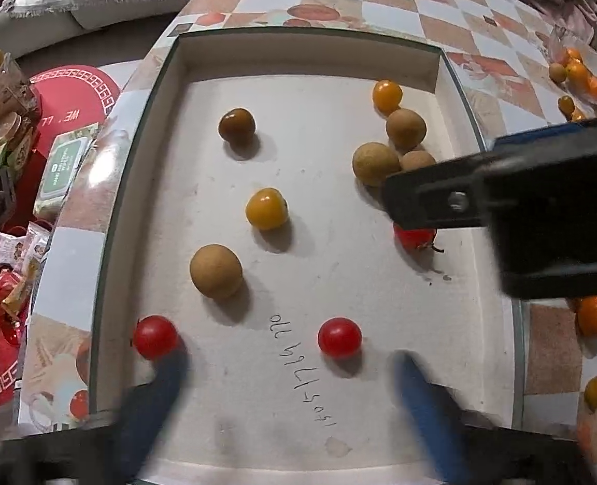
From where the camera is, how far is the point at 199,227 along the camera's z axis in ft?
0.57

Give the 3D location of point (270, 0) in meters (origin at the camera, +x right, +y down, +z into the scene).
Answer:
(-0.027, -0.264, 0.273)

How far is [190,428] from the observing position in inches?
5.30

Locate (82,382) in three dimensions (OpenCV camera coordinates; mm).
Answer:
(-125, 78, 140)

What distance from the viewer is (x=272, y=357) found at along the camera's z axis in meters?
0.15

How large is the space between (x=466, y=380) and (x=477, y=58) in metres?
0.30

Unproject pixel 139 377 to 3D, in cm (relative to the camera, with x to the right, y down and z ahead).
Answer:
(-8.4, 7.0, 14.3)

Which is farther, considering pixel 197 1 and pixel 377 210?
pixel 197 1

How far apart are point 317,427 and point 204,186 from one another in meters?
0.15

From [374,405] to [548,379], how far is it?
131mm

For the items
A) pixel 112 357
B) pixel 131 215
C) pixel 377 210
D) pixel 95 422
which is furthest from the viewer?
pixel 377 210

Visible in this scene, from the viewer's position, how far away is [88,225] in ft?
0.58

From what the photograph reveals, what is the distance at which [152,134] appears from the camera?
7.03 inches

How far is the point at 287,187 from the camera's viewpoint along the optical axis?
183 millimetres

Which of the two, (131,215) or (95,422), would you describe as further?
(131,215)

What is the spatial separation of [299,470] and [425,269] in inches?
5.00

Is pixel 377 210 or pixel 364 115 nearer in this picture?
pixel 377 210

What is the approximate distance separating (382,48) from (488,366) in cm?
23.3

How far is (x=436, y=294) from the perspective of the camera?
165mm

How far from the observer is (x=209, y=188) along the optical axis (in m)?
0.18

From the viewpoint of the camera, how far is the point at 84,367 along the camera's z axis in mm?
144

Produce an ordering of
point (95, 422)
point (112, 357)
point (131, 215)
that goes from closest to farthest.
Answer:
point (95, 422) < point (112, 357) < point (131, 215)
